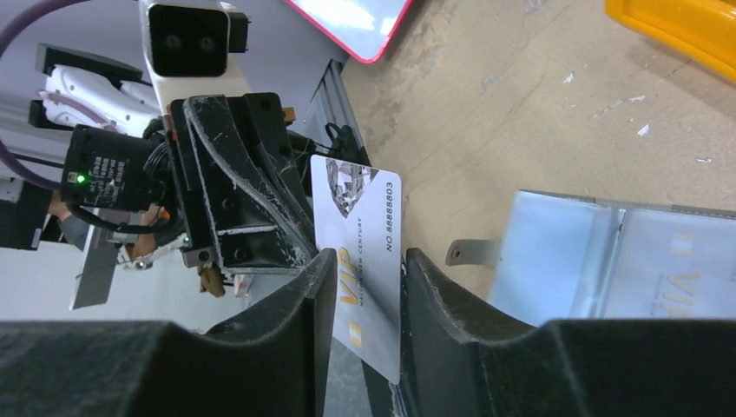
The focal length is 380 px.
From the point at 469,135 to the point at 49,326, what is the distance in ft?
1.12

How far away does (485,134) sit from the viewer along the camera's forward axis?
330mm

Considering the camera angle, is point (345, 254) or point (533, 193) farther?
point (533, 193)

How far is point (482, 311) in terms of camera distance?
83mm

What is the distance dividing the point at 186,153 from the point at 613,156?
0.832 feet

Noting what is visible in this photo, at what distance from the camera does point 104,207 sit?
0.829 feet

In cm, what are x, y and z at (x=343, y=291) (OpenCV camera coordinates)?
(-1.4, 3.3, 16.3)

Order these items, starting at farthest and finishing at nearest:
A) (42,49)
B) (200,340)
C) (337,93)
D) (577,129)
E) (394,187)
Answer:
(337,93)
(42,49)
(577,129)
(394,187)
(200,340)

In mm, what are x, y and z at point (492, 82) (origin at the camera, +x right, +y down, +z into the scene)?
(104, -117, 333)

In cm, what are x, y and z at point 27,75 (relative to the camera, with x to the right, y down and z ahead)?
(-55.2, -22.1, 59.2)

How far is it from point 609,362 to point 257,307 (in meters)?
0.07

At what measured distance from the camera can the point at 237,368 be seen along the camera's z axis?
1.68 inches

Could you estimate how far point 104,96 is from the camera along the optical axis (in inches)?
15.25

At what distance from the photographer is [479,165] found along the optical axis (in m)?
0.33

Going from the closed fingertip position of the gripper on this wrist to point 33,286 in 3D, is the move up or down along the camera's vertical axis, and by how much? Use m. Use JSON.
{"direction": "down", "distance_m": 0.381}

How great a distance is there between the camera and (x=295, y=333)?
0.219ft

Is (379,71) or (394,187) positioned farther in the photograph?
(379,71)

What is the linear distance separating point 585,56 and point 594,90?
30 millimetres

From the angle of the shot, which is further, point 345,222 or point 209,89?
point 209,89

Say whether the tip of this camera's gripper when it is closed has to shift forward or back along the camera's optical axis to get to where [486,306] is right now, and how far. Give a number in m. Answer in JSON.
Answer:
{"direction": "back", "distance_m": 0.064}

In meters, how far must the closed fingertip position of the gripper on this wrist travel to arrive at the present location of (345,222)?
0.02

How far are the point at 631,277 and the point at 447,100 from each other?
24.7cm

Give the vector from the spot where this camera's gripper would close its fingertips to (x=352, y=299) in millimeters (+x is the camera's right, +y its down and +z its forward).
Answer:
(-8, 20, 9)

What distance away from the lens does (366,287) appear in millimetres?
149

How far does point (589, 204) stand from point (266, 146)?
195 mm

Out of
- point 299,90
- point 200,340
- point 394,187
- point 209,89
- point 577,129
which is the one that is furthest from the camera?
point 299,90

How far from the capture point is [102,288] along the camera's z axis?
45.33 inches
